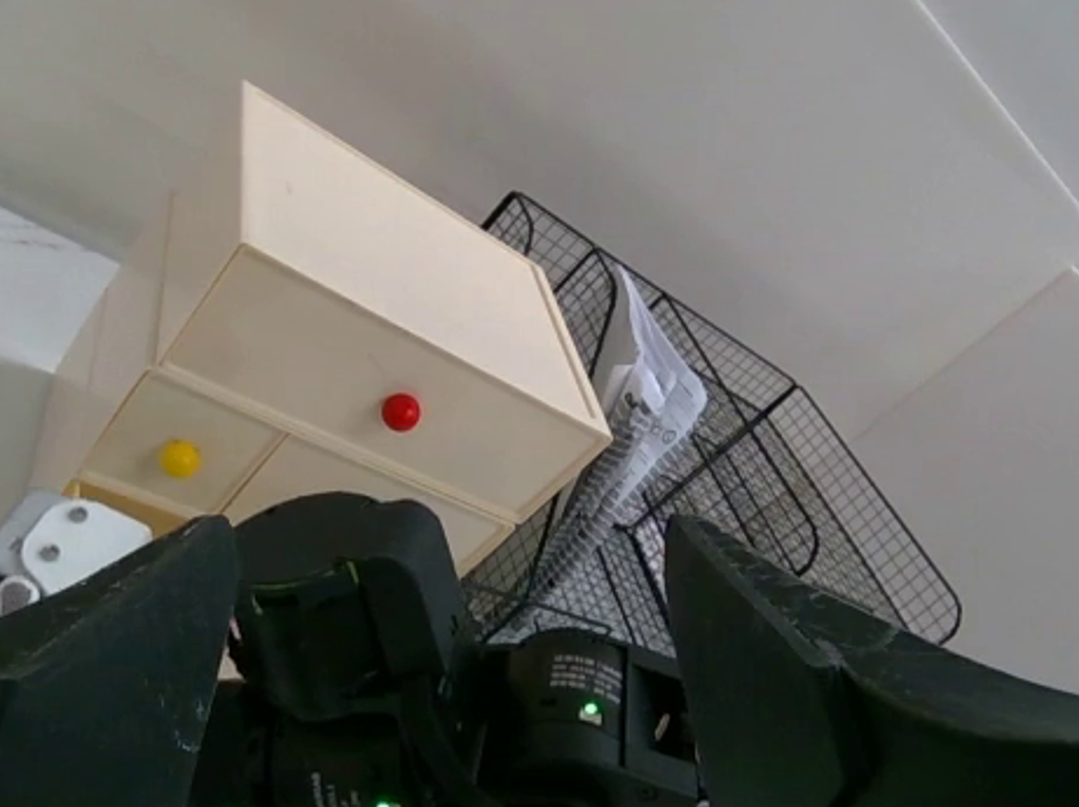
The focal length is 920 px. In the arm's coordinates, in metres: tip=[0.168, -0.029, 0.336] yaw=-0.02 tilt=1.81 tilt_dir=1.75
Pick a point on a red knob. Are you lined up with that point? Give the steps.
Red knob: at (403, 410)
Going straight down, the gripper lands: below the image
Offset right in the image ≈ 0.065 m
Offset up in the image ≈ 0.267 m
Image right, in the arm's axes = (cos(yaw), sin(yaw)) = (cos(-0.02), sin(-0.02)) = (1.000, -0.020)
Image up, in the arm's axes = (-sin(yaw), cos(yaw)) = (0.020, 1.000)
Move = offset right * image right + offset up * image up = 0.065 * (1.000, -0.020) + 0.267 * (0.020, 1.000) = (0.070, 0.266) m
Target = tip + move = (0.168, -0.029) + (0.070, 0.266) = (0.238, 0.237) m
Distance to move = sqrt(0.070^2 + 0.266^2) = 0.275 m
Lined up (within 0.02 m)? 0.275 >= 0.02, so no
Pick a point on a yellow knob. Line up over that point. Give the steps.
Yellow knob: at (179, 454)
Going straight down, the gripper lands: below the image
Offset right in the image ≈ -0.011 m
Offset up in the image ≈ 0.251 m
Image right, in the arm's axes = (cos(yaw), sin(yaw)) = (cos(-0.02), sin(-0.02)) = (1.000, -0.020)
Image up, in the arm's axes = (-sin(yaw), cos(yaw)) = (0.020, 1.000)
Move = offset right * image right + offset up * image up = -0.011 * (1.000, -0.020) + 0.251 * (0.020, 1.000) = (-0.006, 0.251) m
Target = tip + move = (0.168, -0.029) + (-0.006, 0.251) = (0.162, 0.222) m
Distance to move = sqrt((-0.006)^2 + 0.251^2) = 0.251 m
Lined up to begin with (within 0.02 m)? 0.251 >= 0.02, so no
